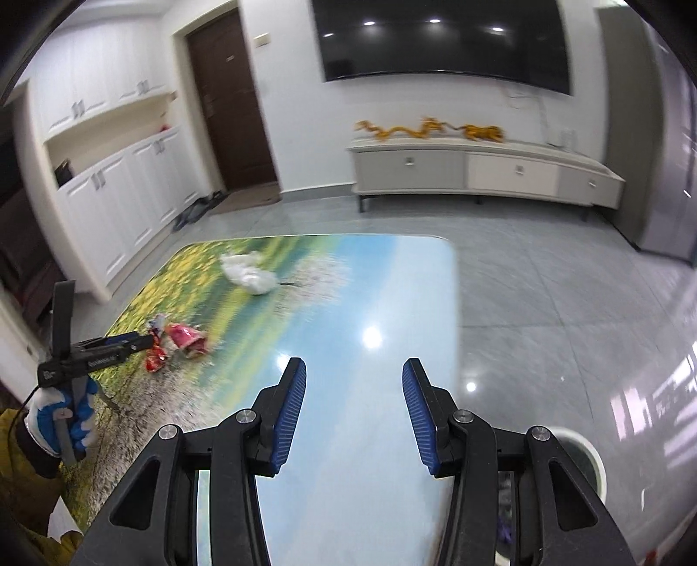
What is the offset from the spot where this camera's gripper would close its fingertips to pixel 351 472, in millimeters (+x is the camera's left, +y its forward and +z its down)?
(2, 49, 100)

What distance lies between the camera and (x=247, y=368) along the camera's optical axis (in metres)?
0.268

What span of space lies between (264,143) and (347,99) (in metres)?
1.189

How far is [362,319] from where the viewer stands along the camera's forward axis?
296mm

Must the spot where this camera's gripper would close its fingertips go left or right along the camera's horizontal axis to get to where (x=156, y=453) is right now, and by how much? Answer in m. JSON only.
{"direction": "left", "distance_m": 0.058}

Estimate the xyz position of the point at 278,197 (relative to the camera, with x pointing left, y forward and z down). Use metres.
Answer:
(0.612, 2.054, -0.816)

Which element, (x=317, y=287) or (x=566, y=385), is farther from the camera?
(x=566, y=385)

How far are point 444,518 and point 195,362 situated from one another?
30.8 cm

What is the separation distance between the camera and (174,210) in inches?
81.63

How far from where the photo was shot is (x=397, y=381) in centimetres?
23.4

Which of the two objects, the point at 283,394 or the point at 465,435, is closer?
the point at 465,435

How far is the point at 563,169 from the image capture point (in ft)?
3.512

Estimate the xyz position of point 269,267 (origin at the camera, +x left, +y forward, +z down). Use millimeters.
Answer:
(129, 404, -46)

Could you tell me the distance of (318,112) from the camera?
1.424 m

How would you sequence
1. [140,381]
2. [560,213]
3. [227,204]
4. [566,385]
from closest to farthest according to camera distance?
[140,381]
[566,385]
[560,213]
[227,204]

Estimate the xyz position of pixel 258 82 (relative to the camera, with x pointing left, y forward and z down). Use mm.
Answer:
(639, 1296, -1448)

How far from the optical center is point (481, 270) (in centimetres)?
102.4

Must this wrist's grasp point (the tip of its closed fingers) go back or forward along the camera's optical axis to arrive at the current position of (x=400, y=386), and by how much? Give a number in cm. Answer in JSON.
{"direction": "forward", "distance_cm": 10.0}

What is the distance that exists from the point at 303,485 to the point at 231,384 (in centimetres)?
13.5

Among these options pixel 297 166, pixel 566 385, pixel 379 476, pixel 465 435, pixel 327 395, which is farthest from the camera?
pixel 297 166

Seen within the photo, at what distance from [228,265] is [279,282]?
3.84 inches

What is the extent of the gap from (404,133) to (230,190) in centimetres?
205.2

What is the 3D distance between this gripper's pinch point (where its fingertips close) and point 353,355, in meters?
0.136

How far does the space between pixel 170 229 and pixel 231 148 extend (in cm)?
102.2

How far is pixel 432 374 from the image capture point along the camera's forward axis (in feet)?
0.760

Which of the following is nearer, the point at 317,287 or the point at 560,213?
the point at 317,287

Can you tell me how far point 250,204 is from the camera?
2.090 meters
